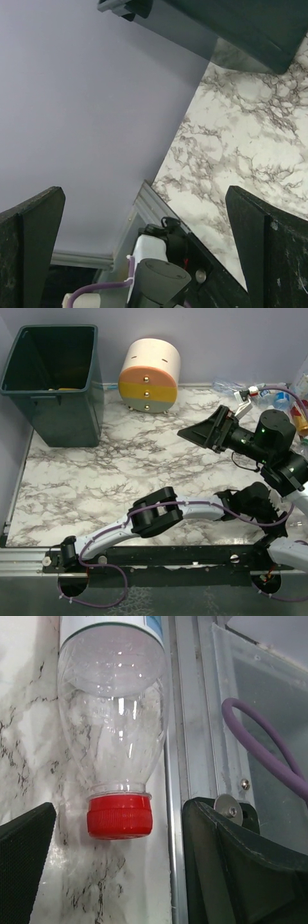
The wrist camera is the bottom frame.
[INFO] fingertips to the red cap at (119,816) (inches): 0.9
